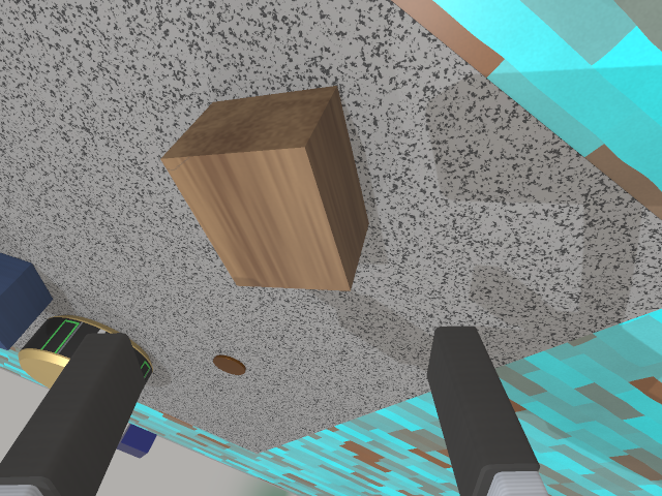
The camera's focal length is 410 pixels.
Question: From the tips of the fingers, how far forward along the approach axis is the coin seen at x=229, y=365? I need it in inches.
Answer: 4.8 in

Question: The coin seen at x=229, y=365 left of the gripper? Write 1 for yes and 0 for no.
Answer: 1

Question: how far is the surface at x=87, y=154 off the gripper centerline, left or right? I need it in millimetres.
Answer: left 86 mm

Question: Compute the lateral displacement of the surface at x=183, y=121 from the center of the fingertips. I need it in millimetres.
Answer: left 38 mm

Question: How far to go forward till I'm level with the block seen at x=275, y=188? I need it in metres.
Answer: 0.029 m

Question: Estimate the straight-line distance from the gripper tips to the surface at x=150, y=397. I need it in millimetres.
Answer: 342 mm

